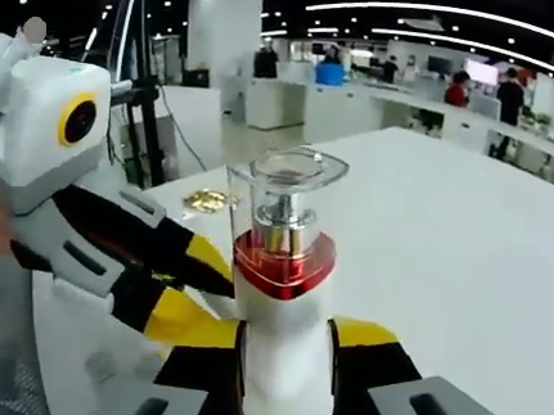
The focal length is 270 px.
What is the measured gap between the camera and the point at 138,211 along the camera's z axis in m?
0.150

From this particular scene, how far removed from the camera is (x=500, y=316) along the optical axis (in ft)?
0.659

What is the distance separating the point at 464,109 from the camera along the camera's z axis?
100.27 inches

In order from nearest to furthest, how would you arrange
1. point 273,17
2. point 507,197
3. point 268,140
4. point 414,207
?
point 414,207 < point 507,197 < point 268,140 < point 273,17

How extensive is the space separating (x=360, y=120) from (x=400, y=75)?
3048 millimetres

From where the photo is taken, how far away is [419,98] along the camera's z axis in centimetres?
258.8

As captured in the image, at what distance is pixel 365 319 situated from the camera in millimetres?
225

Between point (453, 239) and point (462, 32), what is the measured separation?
5.981 meters

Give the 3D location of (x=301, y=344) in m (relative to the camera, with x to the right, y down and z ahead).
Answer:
(0.011, 0.063, 0.112)

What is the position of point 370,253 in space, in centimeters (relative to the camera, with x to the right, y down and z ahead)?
(11.3, 5.6, 31.1)

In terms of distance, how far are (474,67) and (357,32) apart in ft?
8.933

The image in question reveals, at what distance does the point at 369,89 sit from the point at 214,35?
101.93 inches

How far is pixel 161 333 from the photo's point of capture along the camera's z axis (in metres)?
0.106

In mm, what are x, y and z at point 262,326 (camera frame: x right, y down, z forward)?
(-7, 54, 113)

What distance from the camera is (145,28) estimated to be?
0.484 m

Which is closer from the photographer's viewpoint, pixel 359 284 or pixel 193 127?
pixel 359 284

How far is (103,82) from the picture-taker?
0.106 m

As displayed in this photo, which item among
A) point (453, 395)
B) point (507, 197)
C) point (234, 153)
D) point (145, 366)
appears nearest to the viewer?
point (453, 395)

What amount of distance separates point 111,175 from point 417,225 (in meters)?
0.382

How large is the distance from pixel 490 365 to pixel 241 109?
4.413m

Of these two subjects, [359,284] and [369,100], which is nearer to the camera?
[359,284]

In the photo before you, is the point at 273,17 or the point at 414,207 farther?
the point at 273,17

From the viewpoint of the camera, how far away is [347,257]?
30.5 cm
